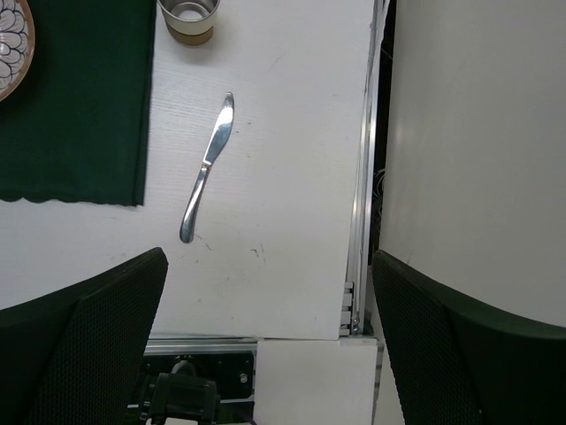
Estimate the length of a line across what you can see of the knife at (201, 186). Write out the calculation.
Real size ≈ 21.9 cm
Edge pixels: (183, 241), (233, 98)
Apparent size = √((233 − 183)² + (241 − 98)²) = 151 px
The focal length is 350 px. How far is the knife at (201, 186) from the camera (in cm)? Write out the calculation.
Distance from the camera = focal length × real size / apparent size = 350 × 21.9 / 151 = 50.8 cm
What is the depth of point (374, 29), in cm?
55.1
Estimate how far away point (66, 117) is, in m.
0.454
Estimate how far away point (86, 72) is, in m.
0.458
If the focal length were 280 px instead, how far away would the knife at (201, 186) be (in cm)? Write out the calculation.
Distance from the camera = focal length × real size / apparent size = 280 × 21.9 / 151 = 40.6 cm
